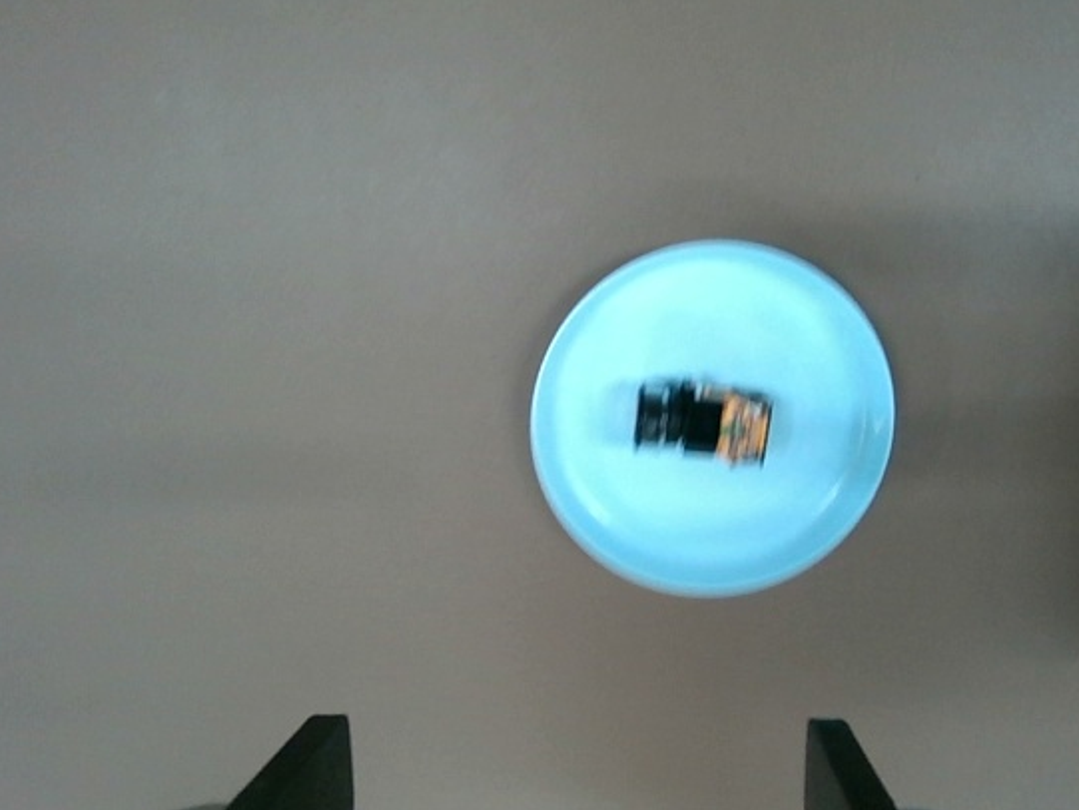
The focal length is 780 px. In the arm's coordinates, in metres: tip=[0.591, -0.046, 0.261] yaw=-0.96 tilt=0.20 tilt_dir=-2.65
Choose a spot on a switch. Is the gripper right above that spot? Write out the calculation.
Switch: at (705, 421)
Where the gripper would land: (618, 445)
Error right in the image ≈ 0.044 m
Error up in the image ≈ 0.018 m
Image right, in the arm's axes = (cos(yaw), sin(yaw)) = (cos(-0.96), sin(-0.96)) = (0.574, -0.819)
Image up, in the arm's axes = (-sin(yaw), cos(yaw)) = (0.819, 0.574)
Move = error right * image right + error up * image up = 0.044 * (0.574, -0.819) + 0.018 * (0.819, 0.574) = (0.040, -0.026) m
Target = tip + move = (0.591, -0.046) + (0.040, -0.026) = (0.631, -0.072) m
Distance to move = sqrt(0.040^2 + (-0.026)^2) = 0.048 m
Lined up (within 0.02 m)? 0.048 >= 0.02, so no
